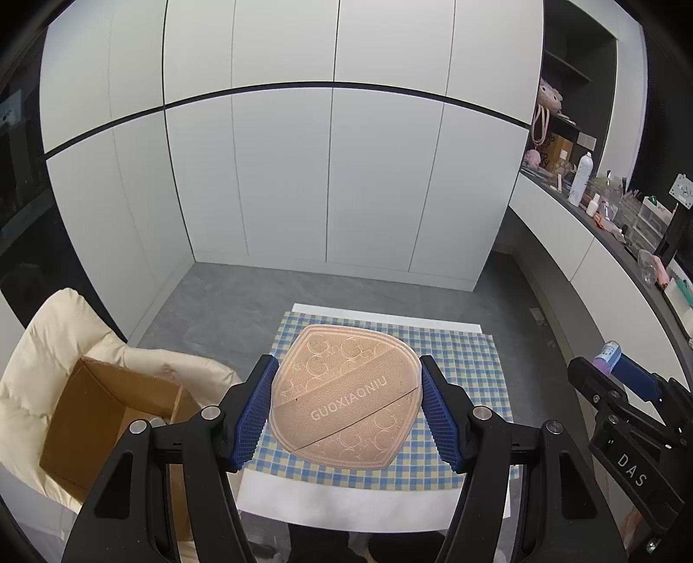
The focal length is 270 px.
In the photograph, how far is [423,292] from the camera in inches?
58.62

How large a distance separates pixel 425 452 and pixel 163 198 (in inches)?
62.08

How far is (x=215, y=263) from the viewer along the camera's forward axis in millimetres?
1575

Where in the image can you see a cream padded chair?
(52, 338)

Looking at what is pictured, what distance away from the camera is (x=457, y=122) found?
900mm

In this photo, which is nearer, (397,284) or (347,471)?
(347,471)

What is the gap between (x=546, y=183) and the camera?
32.79 inches

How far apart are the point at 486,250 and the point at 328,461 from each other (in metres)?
1.492

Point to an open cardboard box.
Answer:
(108, 416)

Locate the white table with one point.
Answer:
[347,498]

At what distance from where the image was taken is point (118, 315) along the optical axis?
911 millimetres

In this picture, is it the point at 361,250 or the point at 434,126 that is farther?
the point at 361,250

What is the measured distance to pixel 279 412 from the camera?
3.83 inches

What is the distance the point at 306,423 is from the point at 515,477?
0.596 meters

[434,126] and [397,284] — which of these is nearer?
[434,126]

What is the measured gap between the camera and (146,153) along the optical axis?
901mm

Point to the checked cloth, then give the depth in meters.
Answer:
(468, 368), 0.604 meters

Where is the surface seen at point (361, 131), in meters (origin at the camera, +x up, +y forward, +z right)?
(0.696, 0.993, 0.069)

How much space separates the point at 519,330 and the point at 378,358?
158.7 centimetres

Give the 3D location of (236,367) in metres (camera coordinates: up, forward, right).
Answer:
(-0.317, 1.062, -0.474)

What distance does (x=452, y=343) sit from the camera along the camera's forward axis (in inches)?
26.13

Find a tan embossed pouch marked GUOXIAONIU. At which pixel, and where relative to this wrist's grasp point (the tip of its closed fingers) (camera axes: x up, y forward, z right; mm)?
(344, 401), offset (-7, -32, 0)
